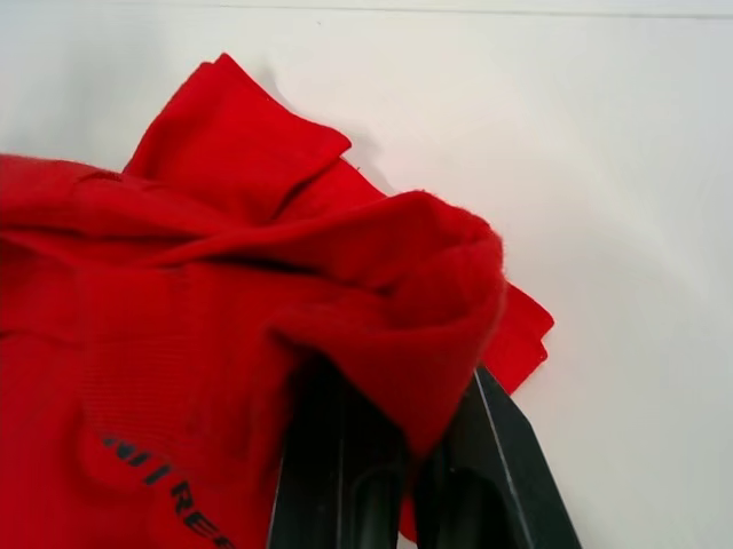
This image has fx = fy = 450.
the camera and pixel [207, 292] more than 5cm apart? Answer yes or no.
Yes.

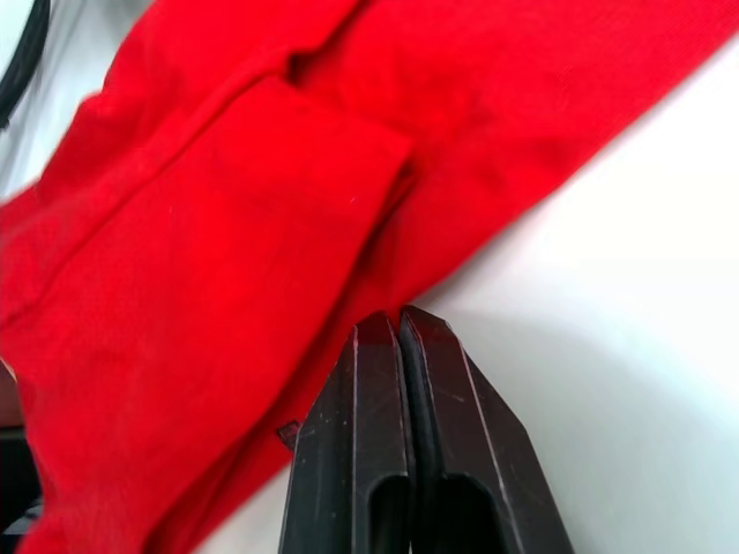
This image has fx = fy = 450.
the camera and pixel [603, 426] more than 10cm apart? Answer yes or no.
No.

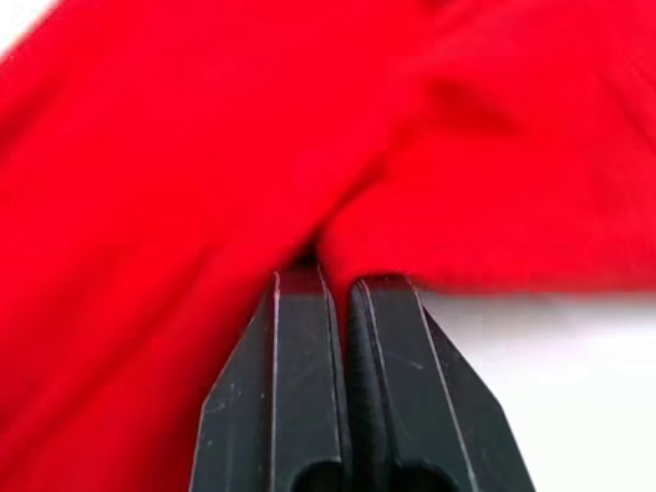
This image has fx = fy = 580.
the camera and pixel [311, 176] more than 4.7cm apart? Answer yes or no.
Yes.

